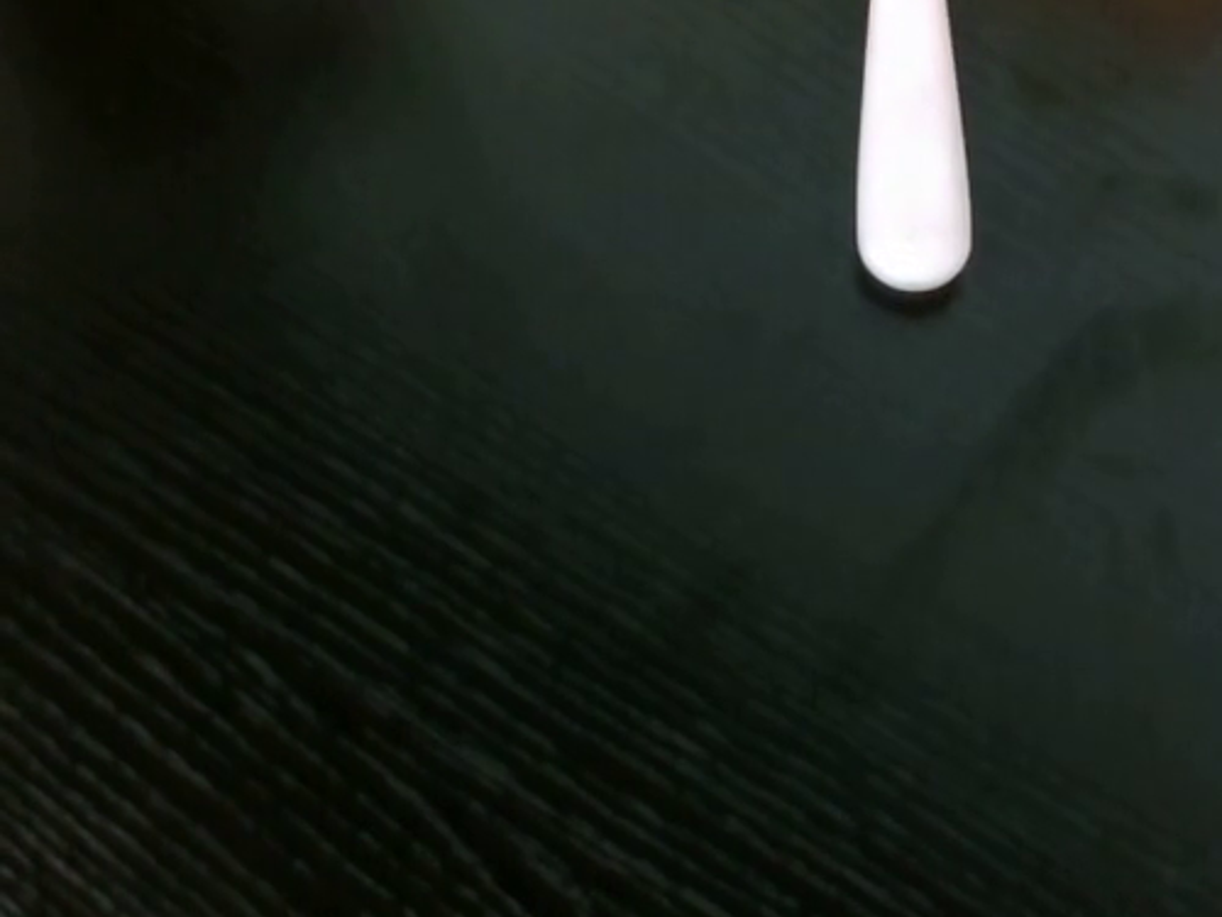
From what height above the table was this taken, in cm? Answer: approximately 25.1 cm
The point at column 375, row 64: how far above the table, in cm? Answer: approximately 0.0 cm
